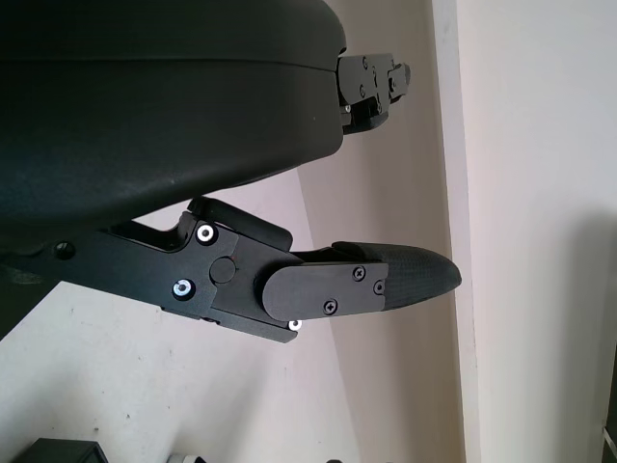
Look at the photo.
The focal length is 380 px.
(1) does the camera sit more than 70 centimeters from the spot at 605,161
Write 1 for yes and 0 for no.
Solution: 0
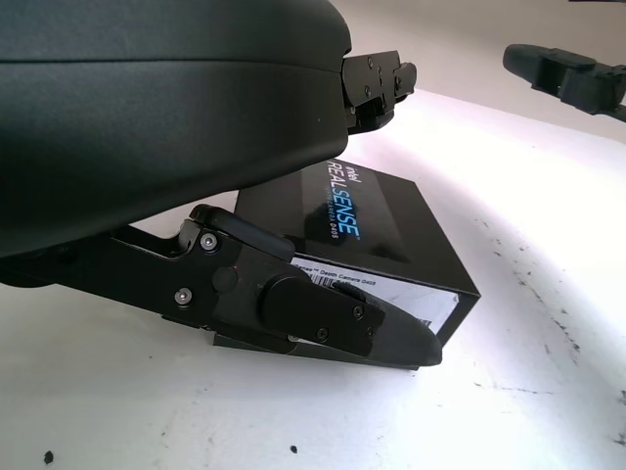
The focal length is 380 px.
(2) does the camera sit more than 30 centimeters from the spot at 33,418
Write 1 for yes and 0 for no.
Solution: 0
